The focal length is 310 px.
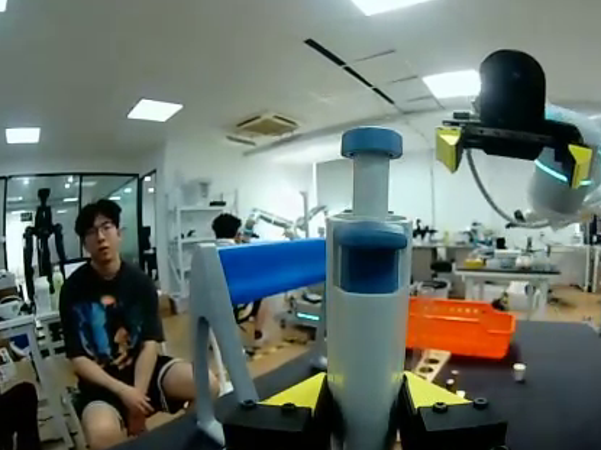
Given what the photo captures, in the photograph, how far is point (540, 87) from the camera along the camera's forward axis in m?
0.206

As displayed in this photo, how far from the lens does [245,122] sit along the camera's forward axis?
423.5cm

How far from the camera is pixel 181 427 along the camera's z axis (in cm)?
37.3

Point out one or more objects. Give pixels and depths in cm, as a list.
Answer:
- pipette [365,334]: 8.6 cm

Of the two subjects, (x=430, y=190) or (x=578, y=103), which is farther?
(x=430, y=190)

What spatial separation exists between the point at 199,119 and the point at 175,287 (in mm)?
2509

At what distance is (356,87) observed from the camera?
3.201 metres

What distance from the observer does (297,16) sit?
1.948 meters

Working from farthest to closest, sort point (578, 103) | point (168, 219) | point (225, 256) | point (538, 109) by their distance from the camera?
point (168, 219) → point (578, 103) → point (225, 256) → point (538, 109)

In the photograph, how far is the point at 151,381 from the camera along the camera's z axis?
104.6cm

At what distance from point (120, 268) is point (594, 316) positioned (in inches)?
161.98

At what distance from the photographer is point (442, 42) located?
2.100 m

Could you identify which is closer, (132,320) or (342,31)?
(132,320)

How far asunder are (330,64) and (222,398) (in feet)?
9.597

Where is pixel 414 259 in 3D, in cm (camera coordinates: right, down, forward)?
(159.7, 47.8, 408.0)

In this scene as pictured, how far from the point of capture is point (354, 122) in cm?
432.1

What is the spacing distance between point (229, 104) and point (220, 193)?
6.599ft

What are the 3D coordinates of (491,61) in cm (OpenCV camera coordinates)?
(17.2, -16.7, 22.5)
